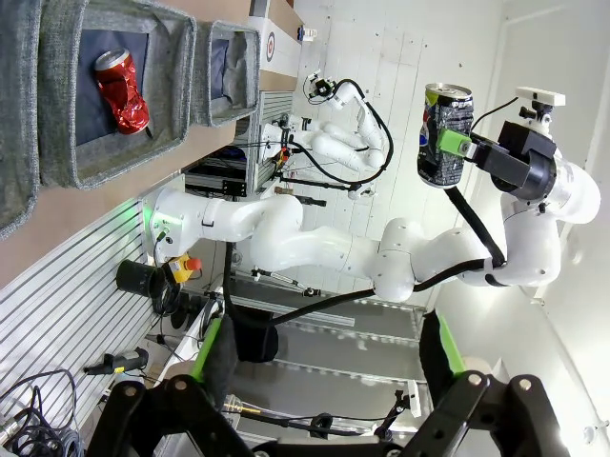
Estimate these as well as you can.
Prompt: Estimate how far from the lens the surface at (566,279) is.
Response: 69.5 inches

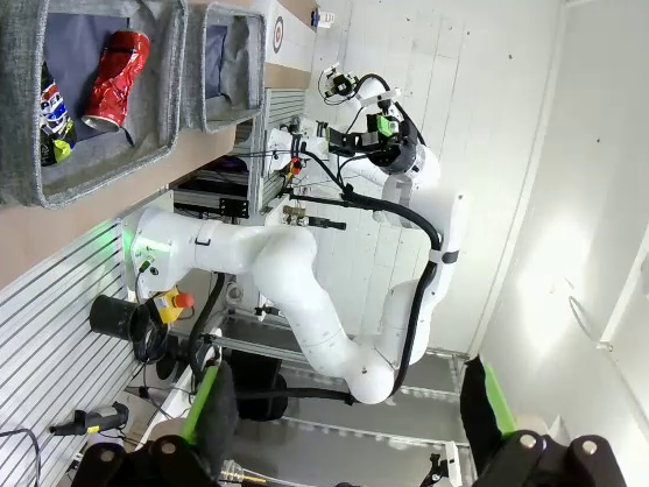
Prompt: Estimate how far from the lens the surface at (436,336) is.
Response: 161.4 inches

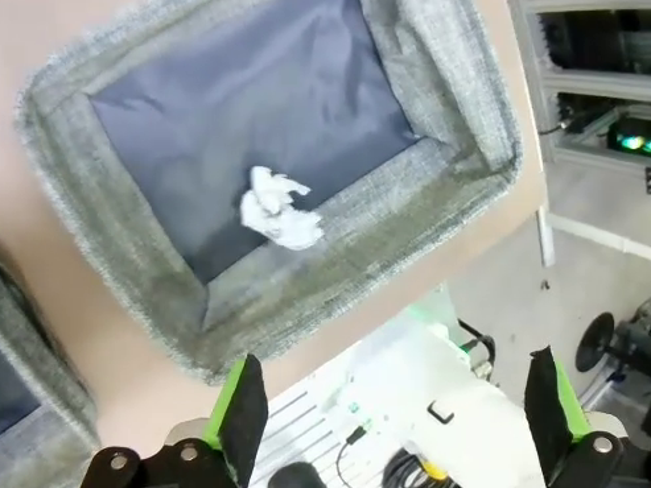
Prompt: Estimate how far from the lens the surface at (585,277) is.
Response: 79.7 inches

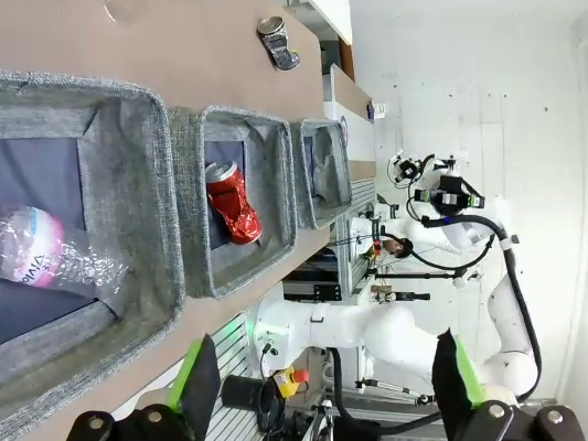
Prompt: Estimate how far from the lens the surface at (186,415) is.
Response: 4.1 inches

